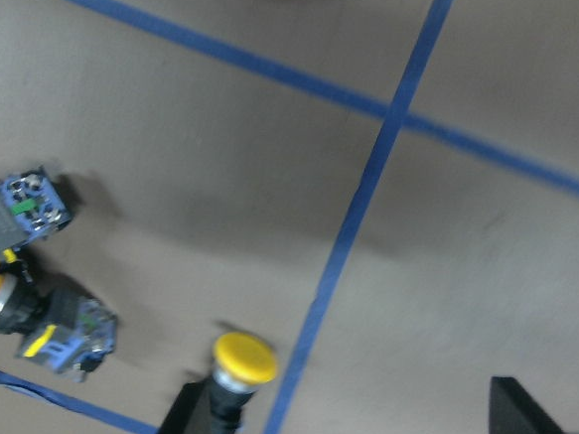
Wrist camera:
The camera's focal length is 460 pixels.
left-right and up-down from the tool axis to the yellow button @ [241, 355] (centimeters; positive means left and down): +5.3, +3.0
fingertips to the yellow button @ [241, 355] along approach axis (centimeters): 10.4
